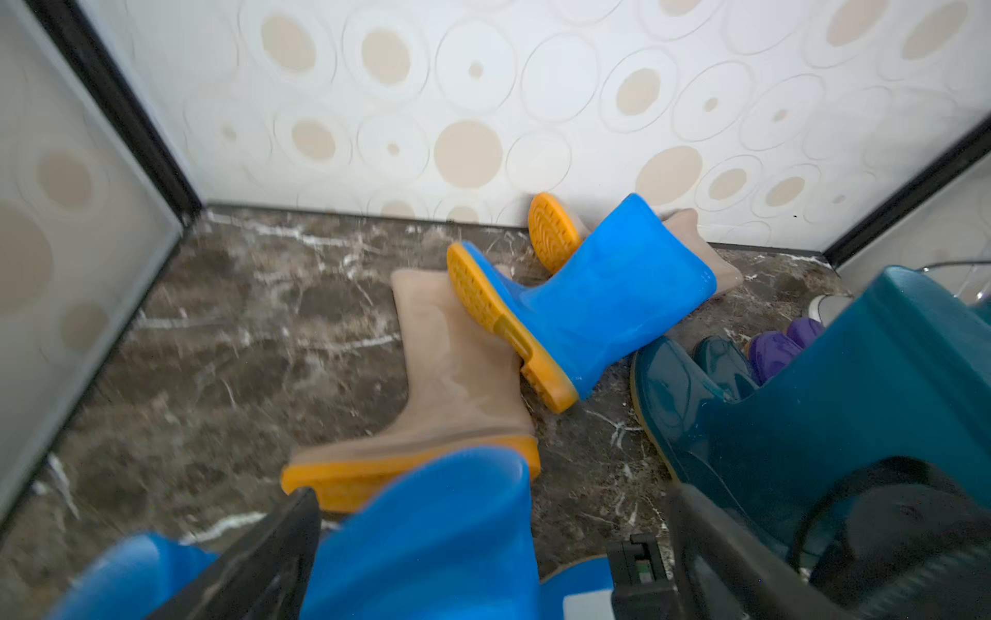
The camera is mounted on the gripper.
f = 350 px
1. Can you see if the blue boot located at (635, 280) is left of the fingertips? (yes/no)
no
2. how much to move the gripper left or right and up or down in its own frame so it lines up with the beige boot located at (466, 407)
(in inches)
left: 1.0 inches, then down: 6.2 inches
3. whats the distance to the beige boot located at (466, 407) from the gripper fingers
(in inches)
10.4 inches
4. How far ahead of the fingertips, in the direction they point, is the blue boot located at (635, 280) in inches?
13.5 inches
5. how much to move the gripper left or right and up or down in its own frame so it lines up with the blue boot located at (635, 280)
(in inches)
right: 7.2 inches, then down: 3.1 inches
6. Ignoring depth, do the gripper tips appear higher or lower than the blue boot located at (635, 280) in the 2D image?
lower
